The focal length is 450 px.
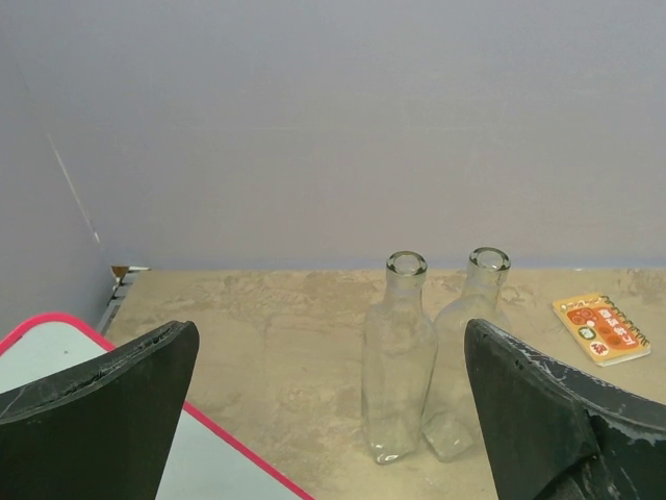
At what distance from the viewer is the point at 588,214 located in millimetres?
626

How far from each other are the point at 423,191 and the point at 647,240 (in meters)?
0.360

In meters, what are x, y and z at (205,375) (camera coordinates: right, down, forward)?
(-0.159, 0.157, 0.564)

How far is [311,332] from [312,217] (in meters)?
0.166

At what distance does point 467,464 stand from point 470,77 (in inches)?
17.00

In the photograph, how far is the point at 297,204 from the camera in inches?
25.31

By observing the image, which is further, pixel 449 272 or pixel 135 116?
pixel 449 272

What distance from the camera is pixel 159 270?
28.57 inches

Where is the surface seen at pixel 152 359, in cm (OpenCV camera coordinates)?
(-4.7, 2.8, 11.7)

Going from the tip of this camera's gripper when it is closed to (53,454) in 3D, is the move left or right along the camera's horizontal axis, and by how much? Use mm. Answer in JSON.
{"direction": "left", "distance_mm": 48}

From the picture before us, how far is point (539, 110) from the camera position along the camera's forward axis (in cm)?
53.7

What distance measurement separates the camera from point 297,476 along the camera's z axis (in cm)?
46.1

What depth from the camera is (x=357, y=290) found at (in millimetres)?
669

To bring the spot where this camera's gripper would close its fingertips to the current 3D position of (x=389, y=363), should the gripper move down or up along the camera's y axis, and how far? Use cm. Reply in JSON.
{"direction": "down", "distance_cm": 6.6}

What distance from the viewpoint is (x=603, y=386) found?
0.280 feet

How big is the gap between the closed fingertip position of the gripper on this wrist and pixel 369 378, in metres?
0.252

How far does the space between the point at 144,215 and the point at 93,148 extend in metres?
0.113

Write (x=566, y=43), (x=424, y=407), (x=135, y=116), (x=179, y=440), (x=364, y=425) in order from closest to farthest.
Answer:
(x=179, y=440) → (x=424, y=407) → (x=364, y=425) → (x=566, y=43) → (x=135, y=116)

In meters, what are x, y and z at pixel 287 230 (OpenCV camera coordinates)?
(-0.067, -0.029, 0.673)

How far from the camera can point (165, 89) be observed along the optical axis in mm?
549

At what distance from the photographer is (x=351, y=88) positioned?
0.533 meters

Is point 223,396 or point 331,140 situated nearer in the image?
point 223,396

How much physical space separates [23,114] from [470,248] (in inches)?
24.36

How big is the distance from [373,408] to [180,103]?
1.390 ft

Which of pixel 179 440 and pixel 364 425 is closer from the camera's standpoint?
pixel 179 440

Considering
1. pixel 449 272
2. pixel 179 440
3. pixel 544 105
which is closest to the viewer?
pixel 179 440

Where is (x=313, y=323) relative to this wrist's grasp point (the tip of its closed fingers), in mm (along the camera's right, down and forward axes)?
(-25, 76, 476)
